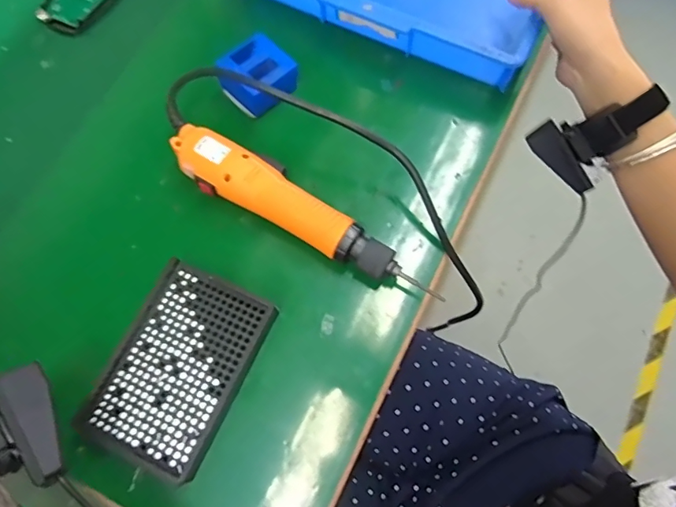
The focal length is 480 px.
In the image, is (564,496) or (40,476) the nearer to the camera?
(40,476)

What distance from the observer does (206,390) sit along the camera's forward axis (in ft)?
1.132

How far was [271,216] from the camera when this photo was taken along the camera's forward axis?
38.1 centimetres

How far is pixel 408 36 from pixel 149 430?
382mm

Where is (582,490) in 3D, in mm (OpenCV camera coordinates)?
(207, 201, 406)

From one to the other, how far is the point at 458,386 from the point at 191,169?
0.328 meters

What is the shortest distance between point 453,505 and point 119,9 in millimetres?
567

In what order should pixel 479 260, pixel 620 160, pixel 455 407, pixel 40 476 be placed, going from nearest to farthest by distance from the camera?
pixel 40 476
pixel 620 160
pixel 455 407
pixel 479 260

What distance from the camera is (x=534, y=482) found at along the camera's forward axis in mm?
419

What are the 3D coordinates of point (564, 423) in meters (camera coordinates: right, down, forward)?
(0.228, 0.171, 0.481)

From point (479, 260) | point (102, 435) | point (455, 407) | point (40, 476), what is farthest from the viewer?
point (479, 260)

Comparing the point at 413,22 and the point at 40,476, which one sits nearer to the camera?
the point at 40,476

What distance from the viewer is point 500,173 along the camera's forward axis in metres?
1.084

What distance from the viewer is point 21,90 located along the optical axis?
0.450 m

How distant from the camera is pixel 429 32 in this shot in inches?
16.00

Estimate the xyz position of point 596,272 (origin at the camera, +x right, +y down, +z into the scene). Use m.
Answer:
(0.610, 0.046, 1.131)

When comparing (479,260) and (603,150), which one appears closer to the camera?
(603,150)

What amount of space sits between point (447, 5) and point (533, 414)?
1.348 feet

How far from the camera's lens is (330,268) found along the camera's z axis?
0.399 m

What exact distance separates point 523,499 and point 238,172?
365 mm

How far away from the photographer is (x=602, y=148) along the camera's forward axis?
40.1 centimetres

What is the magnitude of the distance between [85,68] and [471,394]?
49.5 centimetres

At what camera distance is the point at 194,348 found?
1.166ft
